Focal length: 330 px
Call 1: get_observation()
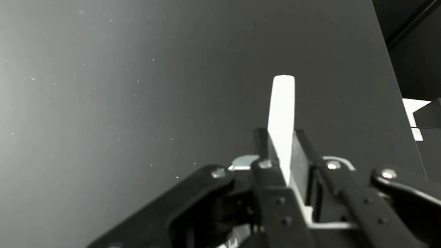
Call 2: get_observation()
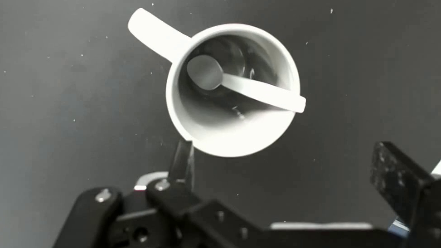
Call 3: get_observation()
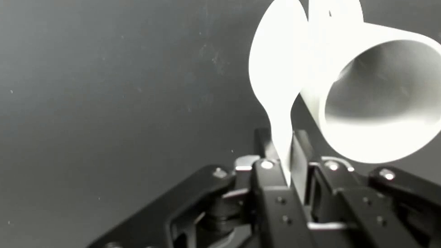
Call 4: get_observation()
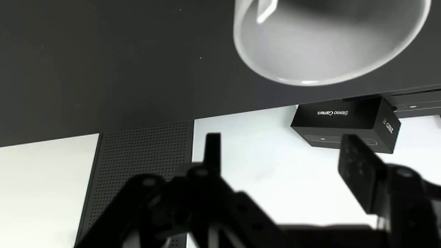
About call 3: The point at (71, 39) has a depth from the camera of 304 mm.
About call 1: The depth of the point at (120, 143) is 368 mm.
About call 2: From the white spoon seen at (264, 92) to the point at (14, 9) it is 237 mm.
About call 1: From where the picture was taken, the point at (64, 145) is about 352 mm away.
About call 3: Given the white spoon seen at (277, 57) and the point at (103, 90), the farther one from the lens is the point at (103, 90).
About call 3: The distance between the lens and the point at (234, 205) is 122 mm.
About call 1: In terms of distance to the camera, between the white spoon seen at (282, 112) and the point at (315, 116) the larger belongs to the point at (315, 116).
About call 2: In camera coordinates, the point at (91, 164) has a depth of 350 mm.
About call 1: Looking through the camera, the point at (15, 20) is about 399 mm away.
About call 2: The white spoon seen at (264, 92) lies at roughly 234 mm from the camera.
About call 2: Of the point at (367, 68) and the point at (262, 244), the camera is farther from the point at (367, 68).
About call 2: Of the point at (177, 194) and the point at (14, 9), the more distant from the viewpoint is the point at (14, 9).
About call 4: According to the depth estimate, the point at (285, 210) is 831 mm from the camera.
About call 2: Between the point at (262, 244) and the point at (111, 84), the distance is 281 mm.
